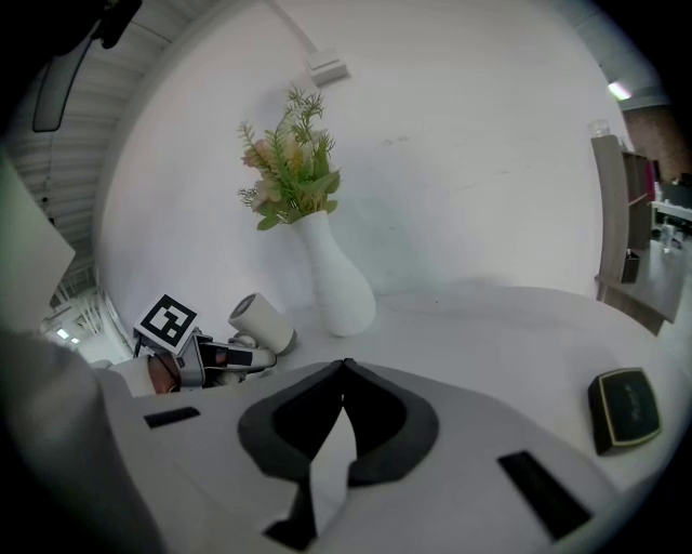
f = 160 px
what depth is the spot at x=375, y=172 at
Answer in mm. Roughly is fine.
Approximately 322 millimetres.
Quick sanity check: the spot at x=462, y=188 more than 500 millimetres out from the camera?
Nope.
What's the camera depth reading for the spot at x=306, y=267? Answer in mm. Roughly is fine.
Approximately 422 millimetres.
